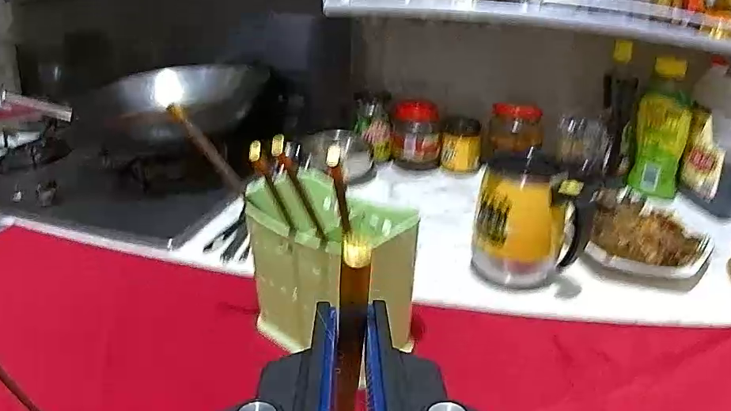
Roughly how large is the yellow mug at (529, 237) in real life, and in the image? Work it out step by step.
True size ≈ 14.5 cm
Edge pixels: (524, 287), (540, 153)
Apparent size = √((540 - 524)² + (287 - 153)²) = 135 px
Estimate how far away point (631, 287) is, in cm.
49.9
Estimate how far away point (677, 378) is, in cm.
35.0
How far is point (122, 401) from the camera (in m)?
0.35
